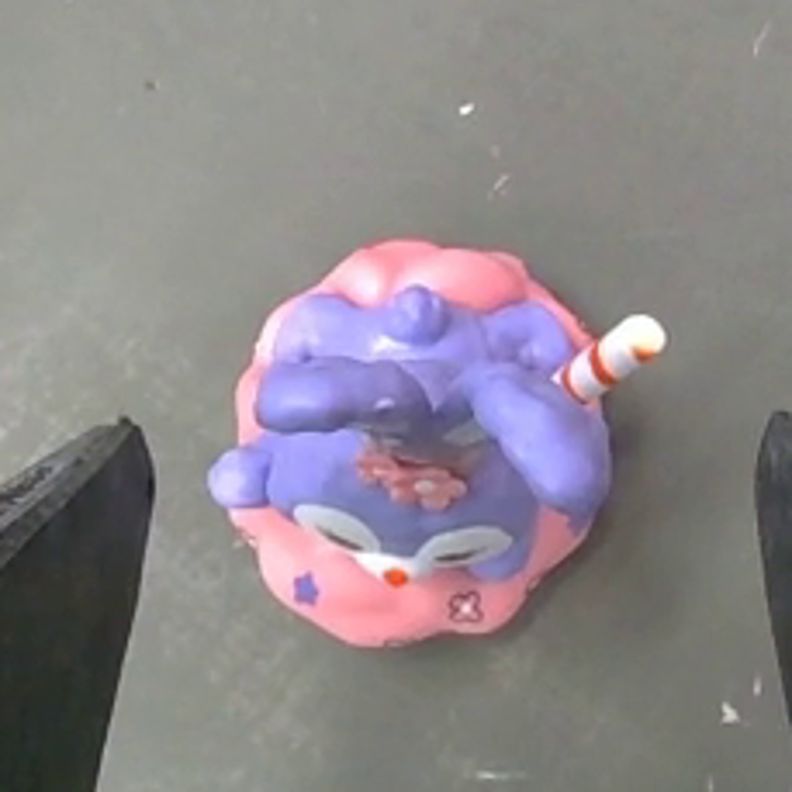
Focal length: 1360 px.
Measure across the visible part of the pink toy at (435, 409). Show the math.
Real span ≈ 6.1 cm
Edges: (339, 634), (503, 253)
Apparent span = √((503 - 339)² + (634 - 253)²) = 415 px
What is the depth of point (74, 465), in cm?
12.7
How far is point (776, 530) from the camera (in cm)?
14.0
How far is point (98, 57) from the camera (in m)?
0.26
